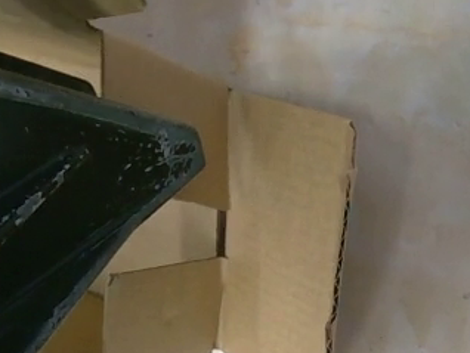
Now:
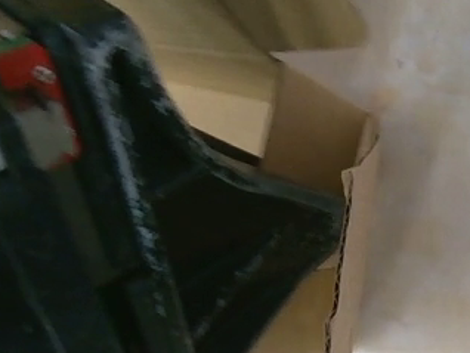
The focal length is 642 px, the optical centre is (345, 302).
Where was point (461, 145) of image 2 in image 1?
[327, 82]
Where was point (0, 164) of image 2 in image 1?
out of view
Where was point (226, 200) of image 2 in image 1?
moved
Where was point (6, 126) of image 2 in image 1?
moved
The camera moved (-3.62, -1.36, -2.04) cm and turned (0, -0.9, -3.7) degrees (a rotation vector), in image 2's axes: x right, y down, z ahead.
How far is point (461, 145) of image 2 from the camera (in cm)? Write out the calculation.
Match in image 1: (327, 82)
Lens distortion: small
With the camera's turn undone = (327, 82) rotated by (0, 0.9, 3.7) degrees = (351, 82)
Parallax in x = 351 - 461 = -110 px
Pixels from centre = 351 - 345 = 6 px
Depth = (focal length × move right - pixels from centre × move ahead) / parallax = (642 × (-3.62) - 6 × (-2.04)) / (-110) = (-2324.04 - (-12.24)) / (-110) = -2311.8 / (-110) = 21.0 cm
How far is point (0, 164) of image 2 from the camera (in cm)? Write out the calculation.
Match in image 1: out of view, so can't triangulate
Estimated depth ≈ 9.5 cm
